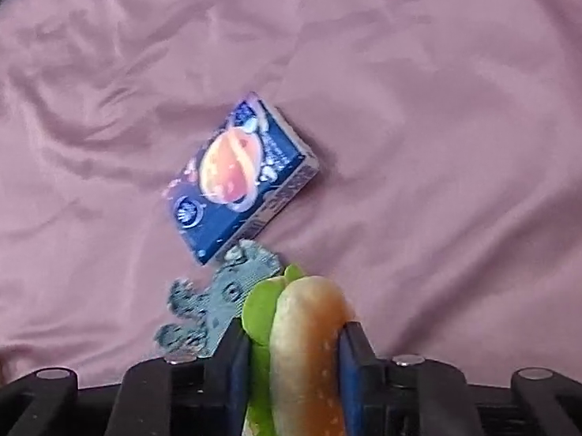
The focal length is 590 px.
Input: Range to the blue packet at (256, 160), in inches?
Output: ~10.5 inches
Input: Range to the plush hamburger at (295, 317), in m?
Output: ~0.123 meters
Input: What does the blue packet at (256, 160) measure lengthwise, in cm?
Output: ~7.4 centimeters
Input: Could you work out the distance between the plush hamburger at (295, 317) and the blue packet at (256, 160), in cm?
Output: ~14.9 centimeters
